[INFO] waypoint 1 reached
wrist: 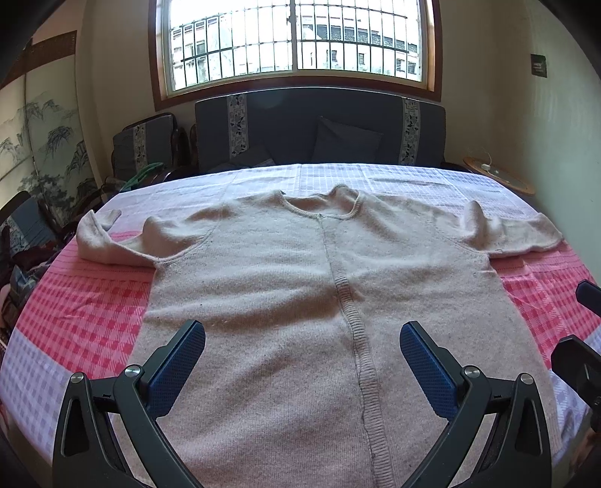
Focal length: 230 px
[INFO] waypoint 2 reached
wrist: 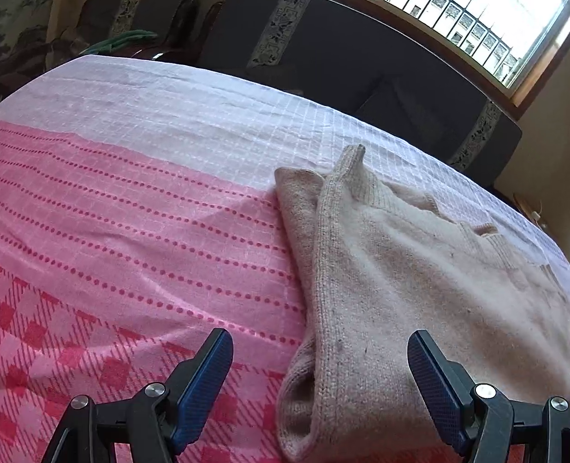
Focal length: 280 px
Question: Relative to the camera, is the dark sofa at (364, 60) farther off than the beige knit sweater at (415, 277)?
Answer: Yep

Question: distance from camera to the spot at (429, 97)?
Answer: Approximately 39 inches

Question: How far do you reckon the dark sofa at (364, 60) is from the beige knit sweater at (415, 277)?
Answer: Approximately 43 inches

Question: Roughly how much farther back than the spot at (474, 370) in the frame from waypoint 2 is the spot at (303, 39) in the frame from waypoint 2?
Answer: Approximately 32 inches

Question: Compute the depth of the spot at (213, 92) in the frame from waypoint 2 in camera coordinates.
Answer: Approximately 12 inches

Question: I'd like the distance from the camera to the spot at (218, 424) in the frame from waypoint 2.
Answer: Approximately 4 inches

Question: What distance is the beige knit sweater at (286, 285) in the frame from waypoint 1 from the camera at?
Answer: Approximately 9 inches

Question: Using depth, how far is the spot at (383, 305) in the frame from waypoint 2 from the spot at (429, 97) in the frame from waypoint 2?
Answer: Approximately 47 inches

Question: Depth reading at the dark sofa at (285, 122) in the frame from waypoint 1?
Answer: Approximately 44 inches

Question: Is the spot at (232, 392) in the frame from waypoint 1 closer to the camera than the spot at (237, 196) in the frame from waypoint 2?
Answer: Yep

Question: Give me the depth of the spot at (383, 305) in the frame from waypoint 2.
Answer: Approximately 5 inches

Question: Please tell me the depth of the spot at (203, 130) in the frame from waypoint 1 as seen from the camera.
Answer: Approximately 45 inches

